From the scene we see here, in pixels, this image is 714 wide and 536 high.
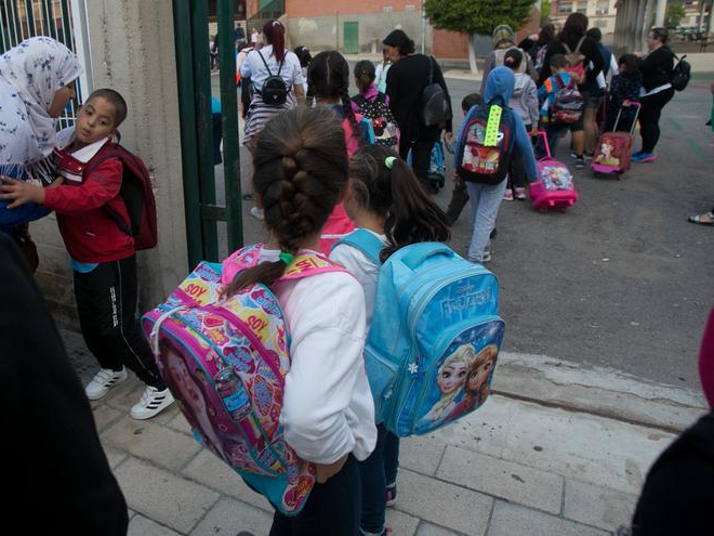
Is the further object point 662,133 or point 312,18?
point 312,18

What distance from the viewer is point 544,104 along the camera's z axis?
28.0ft

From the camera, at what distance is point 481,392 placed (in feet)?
6.99

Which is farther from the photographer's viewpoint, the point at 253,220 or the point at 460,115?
the point at 460,115

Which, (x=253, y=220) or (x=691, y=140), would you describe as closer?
(x=253, y=220)

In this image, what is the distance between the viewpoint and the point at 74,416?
32.8 inches

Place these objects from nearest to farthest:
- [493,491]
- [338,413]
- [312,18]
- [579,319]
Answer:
1. [338,413]
2. [493,491]
3. [579,319]
4. [312,18]

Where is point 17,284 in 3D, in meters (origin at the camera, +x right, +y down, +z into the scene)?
(-0.43, 0.02, 0.78)

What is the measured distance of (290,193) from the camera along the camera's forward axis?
169 centimetres

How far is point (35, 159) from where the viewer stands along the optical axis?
2.64m

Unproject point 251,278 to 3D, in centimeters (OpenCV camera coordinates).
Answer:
(-27, 3, 160)

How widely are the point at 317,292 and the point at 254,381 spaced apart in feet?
0.90

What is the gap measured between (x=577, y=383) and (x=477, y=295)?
76.8 inches

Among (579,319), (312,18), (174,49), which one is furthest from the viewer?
(312,18)

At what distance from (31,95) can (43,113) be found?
0.09 meters

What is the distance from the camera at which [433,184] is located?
735 centimetres

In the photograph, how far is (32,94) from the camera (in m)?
2.57

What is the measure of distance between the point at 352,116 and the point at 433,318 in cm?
302

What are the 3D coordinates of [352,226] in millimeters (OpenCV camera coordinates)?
(-25, -197, 2996)

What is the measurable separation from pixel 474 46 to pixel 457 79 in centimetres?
859

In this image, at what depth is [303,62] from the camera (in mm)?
10371

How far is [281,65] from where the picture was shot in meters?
6.94

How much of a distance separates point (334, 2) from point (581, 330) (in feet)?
124
